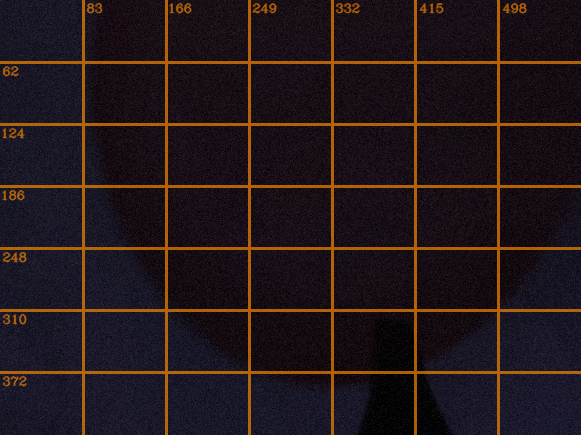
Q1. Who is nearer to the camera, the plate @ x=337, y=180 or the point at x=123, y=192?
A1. The plate @ x=337, y=180

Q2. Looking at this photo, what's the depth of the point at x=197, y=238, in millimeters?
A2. 255 mm

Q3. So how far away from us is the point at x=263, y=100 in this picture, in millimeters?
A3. 222 mm

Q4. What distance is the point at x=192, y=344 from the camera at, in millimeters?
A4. 274 mm

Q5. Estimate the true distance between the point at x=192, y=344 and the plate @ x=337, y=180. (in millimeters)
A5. 120 mm

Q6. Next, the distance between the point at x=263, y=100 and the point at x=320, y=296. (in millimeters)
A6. 82 mm

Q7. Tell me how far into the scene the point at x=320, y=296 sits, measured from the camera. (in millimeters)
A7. 221 mm

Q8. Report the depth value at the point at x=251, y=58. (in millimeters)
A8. 222 mm

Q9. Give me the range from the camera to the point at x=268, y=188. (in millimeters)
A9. 228 mm

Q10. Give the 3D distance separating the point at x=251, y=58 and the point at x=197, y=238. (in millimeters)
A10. 85 mm

